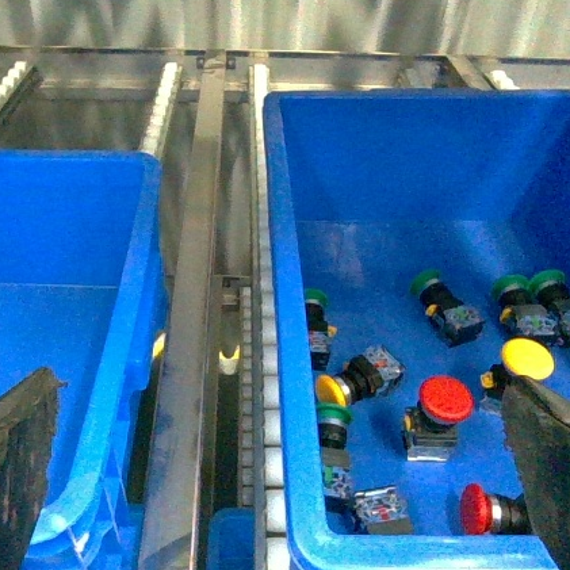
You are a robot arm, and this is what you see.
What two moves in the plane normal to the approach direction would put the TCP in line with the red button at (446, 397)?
168 mm right; 232 mm down
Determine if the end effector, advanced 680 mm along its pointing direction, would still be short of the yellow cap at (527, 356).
no
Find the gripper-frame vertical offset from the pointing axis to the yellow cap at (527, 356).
225 mm down
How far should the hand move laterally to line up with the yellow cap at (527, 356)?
252 mm right
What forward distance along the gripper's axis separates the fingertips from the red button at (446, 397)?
about 242 mm
